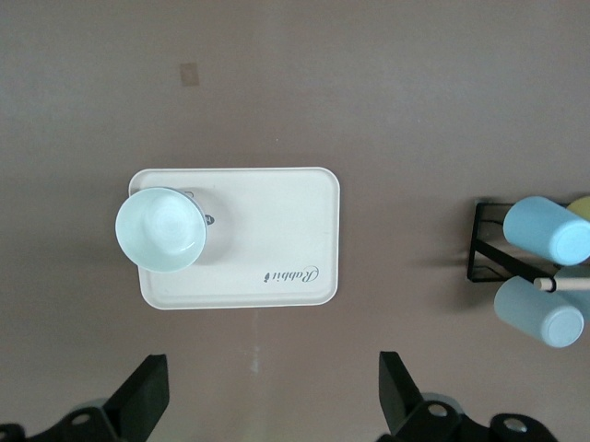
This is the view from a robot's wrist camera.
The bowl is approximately 119mm in width.
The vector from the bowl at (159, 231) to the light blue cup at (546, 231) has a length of 508mm.
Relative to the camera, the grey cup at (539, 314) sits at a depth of 439mm.
